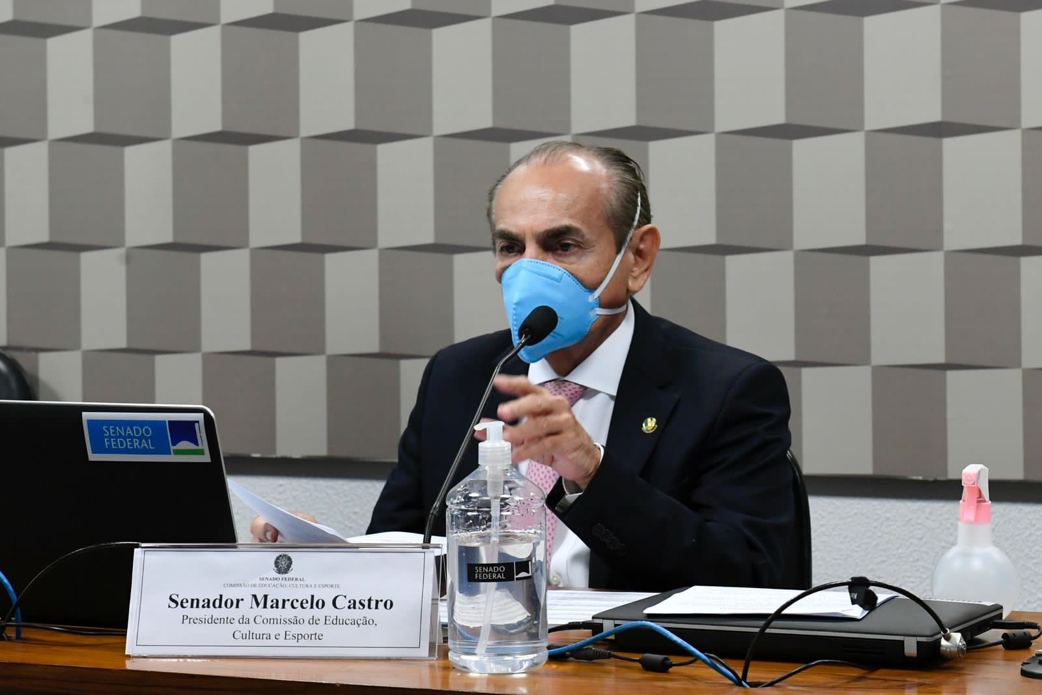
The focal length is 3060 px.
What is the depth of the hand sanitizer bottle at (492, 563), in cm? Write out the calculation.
Edge pixels: (498, 421), (496, 674)
Actual size: about 21.0 cm
Size in the image = sqrt((498 - 496)^2 + (674 - 421)^2) = 253 px
Depth = focal length * actual size / size in the image = 3060 * 21.0 / 253 = 254.0 cm
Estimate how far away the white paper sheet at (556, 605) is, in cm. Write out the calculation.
Edge pixels: (441, 598), (643, 598)
Actual size: about 18.7 cm
Size in the image = 643 - 441 = 202 px
Depth = focal length * actual size / size in the image = 3060 * 18.7 / 202 = 283.3 cm
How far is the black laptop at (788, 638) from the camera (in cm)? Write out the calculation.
Edge pixels: (594, 620), (991, 627)
Actual size: about 33.6 cm
Size in the image = sqrt((991 - 594)^2 + (627 - 620)^2) = 397 px
Depth = focal length * actual size / size in the image = 3060 * 33.6 / 397 = 259.0 cm
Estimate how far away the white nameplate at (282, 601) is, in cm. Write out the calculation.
Edge pixels: (129, 599), (438, 603)
Actual size: about 26.4 cm
Size in the image = sqrt((438 - 129)^2 + (603 - 599)^2) = 309 px
Depth = focal length * actual size / size in the image = 3060 * 26.4 / 309 = 261.4 cm
